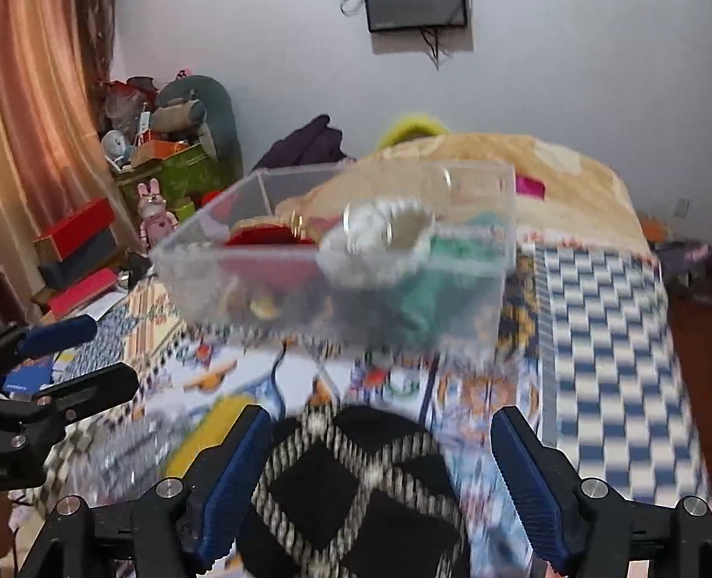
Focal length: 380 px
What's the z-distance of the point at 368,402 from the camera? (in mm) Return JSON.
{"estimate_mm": 211}
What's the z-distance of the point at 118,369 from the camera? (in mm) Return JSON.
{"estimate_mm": 143}
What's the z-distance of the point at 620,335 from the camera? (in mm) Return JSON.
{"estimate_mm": 210}
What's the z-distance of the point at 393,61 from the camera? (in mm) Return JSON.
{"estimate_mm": 1386}
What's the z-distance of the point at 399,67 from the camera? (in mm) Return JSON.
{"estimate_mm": 1397}
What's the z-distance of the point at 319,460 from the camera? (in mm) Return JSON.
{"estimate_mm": 157}
